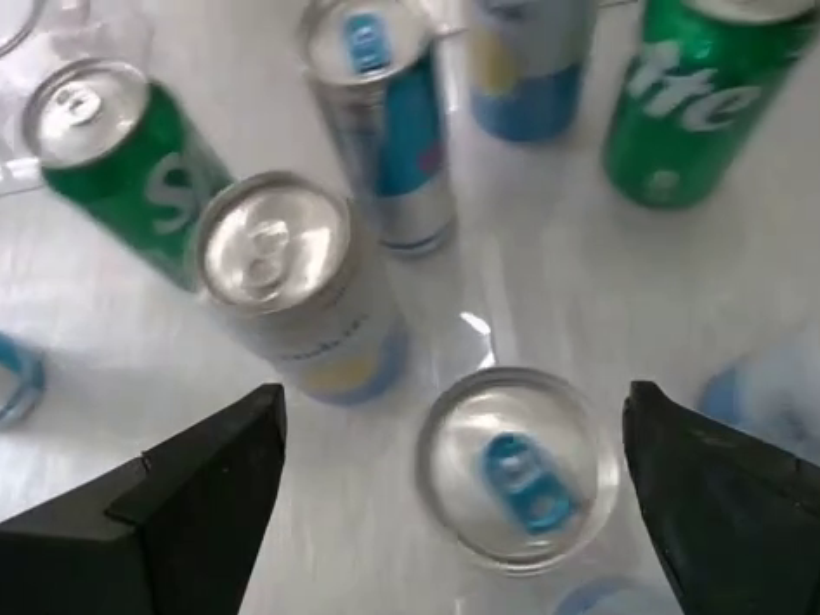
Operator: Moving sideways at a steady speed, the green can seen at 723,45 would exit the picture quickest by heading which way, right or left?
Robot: Right.
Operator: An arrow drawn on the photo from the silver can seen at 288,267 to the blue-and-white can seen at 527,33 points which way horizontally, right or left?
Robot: Right.
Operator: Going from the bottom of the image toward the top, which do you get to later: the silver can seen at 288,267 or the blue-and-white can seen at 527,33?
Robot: The blue-and-white can.
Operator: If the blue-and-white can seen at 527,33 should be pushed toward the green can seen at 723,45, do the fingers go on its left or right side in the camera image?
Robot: Left.
